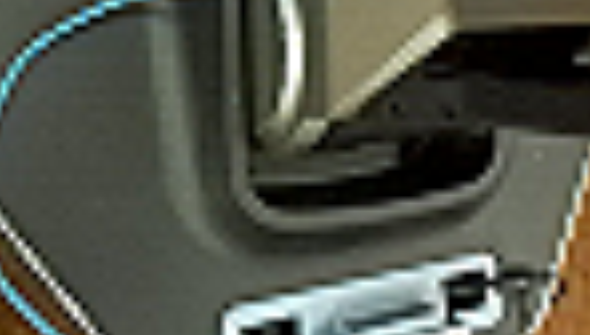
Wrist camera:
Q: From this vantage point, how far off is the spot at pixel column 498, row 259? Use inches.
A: about 21.8 in
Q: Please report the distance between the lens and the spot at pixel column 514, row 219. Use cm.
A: about 56.0 cm
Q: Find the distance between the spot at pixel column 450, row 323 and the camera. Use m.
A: about 0.523 m
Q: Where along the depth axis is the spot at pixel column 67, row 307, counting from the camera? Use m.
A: about 0.406 m
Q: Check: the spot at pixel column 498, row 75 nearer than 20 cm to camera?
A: no
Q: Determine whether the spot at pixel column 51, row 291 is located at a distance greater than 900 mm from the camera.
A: no
